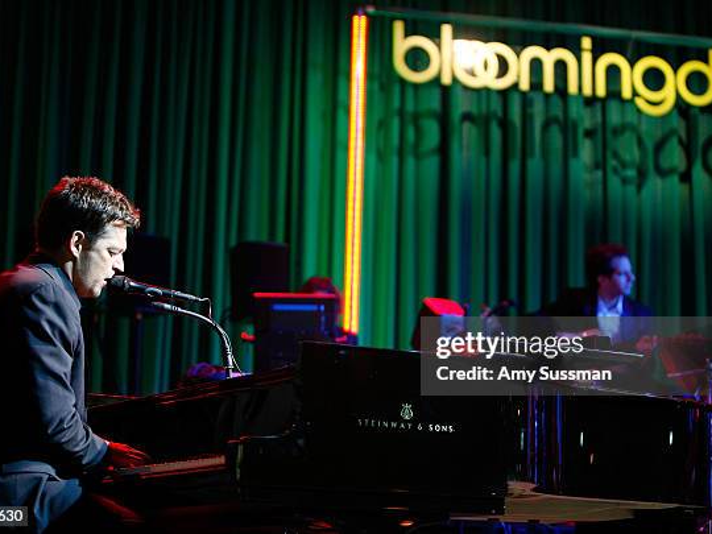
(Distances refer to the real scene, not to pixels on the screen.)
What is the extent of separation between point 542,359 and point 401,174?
15.0ft

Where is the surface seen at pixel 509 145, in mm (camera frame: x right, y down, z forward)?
(1189, -939, 7959)

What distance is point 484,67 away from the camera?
25.7 ft

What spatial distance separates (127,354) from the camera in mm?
7261

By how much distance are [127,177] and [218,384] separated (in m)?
4.62

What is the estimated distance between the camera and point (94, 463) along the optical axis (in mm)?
2762

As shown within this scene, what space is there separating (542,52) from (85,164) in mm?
3548

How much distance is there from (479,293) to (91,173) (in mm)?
3003

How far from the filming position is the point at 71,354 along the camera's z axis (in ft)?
8.96

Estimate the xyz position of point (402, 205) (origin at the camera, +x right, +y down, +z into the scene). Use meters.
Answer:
(0.35, -0.47, 7.73)

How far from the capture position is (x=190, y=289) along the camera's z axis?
7.41 meters

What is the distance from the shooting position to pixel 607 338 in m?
3.89

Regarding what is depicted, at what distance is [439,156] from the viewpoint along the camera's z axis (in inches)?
309

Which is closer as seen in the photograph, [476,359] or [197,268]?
[476,359]

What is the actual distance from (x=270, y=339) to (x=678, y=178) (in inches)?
165

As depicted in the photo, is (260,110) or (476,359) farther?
(260,110)

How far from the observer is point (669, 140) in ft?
26.9

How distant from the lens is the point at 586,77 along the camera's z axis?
7998 mm

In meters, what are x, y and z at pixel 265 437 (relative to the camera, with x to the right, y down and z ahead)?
(-0.24, 0.45, 2.70)

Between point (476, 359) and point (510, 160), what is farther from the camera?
point (510, 160)

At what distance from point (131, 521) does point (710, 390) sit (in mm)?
3213
